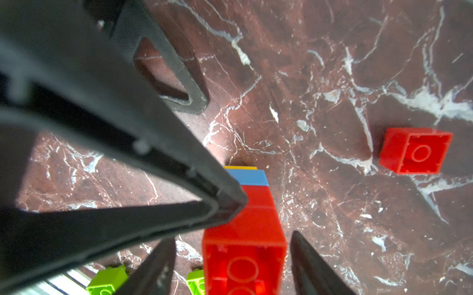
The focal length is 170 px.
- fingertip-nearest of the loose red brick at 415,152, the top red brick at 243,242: the top red brick
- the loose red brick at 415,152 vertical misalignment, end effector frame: up 24 mm
